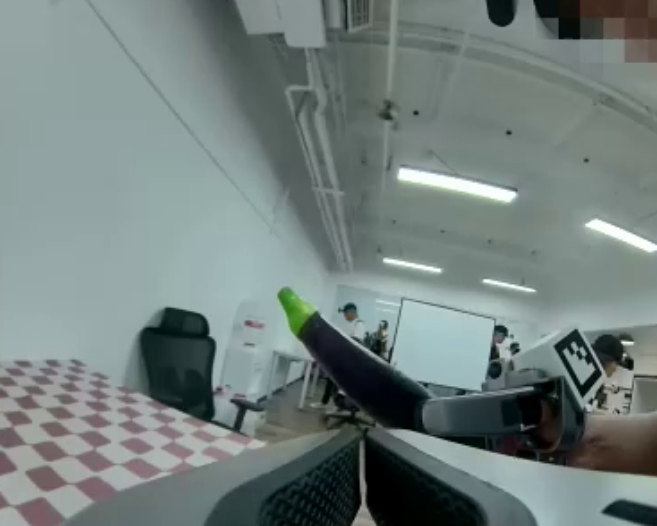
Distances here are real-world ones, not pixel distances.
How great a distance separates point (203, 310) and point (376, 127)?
9.067ft

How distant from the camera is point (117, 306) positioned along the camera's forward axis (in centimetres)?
123.6

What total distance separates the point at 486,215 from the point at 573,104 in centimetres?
248.1

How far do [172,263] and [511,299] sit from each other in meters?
5.870

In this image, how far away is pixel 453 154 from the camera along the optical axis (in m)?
3.194

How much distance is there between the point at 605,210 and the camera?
282.7 cm

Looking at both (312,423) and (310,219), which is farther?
(310,219)

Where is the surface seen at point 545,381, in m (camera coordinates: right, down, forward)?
(0.172, 0.092, 0.162)

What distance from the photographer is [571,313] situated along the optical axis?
4042 mm

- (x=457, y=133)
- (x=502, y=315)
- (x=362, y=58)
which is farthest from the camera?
(x=502, y=315)

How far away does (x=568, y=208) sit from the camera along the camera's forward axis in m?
3.188

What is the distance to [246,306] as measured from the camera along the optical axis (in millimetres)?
2570

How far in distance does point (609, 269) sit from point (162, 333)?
657.6cm

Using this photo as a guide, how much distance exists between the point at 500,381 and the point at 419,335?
2.726 m

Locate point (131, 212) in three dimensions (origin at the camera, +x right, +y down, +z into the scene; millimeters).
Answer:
(-1026, -282, 1276)

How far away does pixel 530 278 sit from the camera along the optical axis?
4.924 m

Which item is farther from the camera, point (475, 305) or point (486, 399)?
point (475, 305)

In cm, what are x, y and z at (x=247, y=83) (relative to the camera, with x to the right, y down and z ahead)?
(-66.7, -145.6, 199.6)

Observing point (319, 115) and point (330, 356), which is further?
point (319, 115)

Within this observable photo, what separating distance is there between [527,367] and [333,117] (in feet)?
8.705

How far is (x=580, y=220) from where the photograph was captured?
10.769 feet

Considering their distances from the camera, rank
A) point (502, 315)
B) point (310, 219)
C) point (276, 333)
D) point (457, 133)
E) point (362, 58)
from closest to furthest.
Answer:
point (362, 58) < point (457, 133) < point (276, 333) < point (310, 219) < point (502, 315)

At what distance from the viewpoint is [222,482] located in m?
0.061
